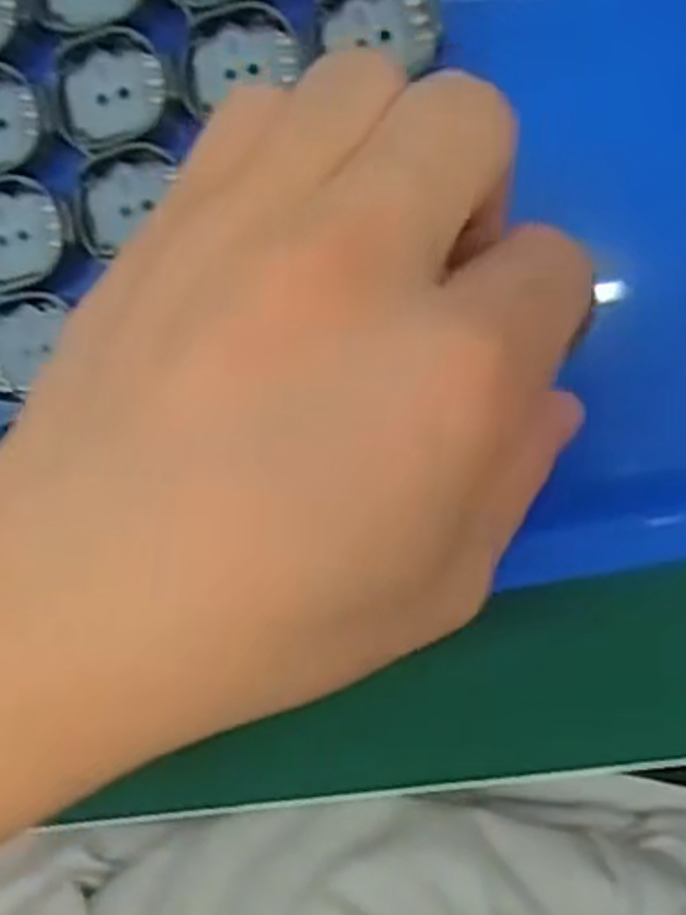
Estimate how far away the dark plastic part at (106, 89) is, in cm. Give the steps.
Edge pixels: (110, 27), (110, 149)
True span ≈ 2.7 cm
Span in the image = 149 - 27 = 122 px
Focal length ≈ 1100 px
Distance from the camera = focal length × true span / span in the image = 1100 × 2.7 / 122 = 24.3 cm
